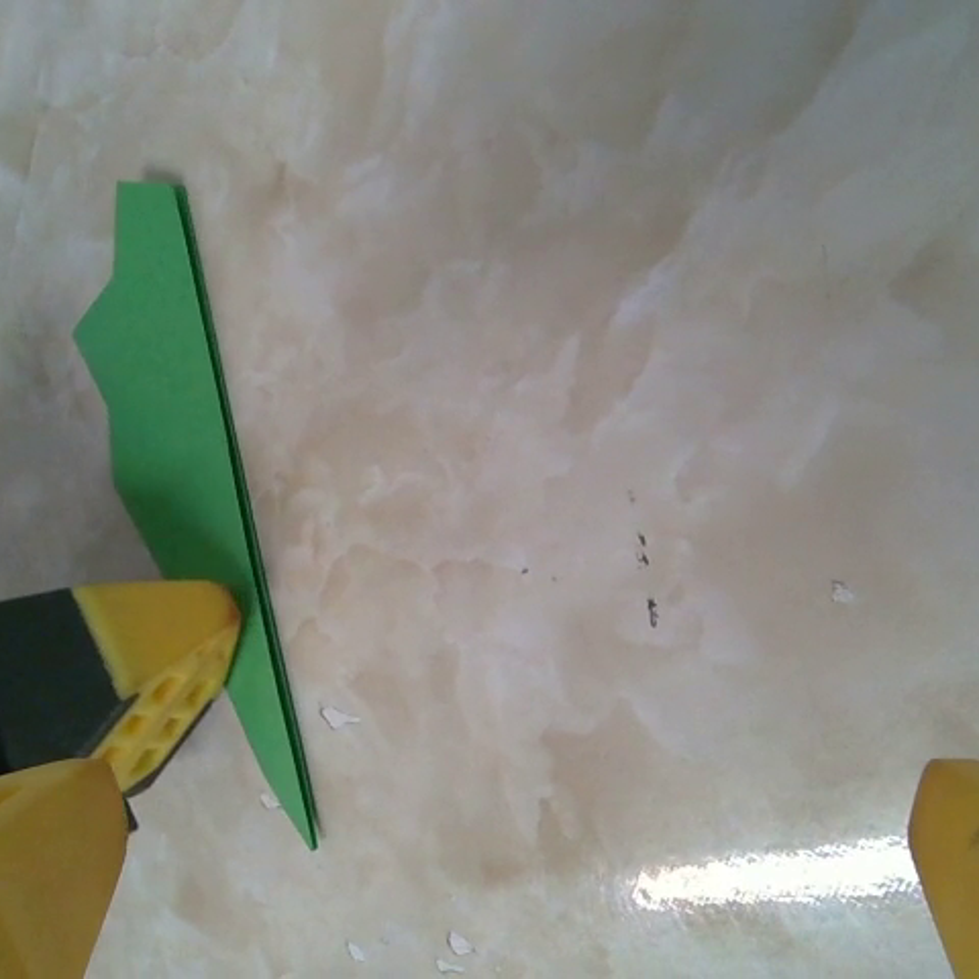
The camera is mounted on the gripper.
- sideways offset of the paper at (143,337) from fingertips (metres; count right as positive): -0.12
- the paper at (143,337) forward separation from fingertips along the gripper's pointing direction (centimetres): 19
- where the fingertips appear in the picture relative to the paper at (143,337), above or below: below
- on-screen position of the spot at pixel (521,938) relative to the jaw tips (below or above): below
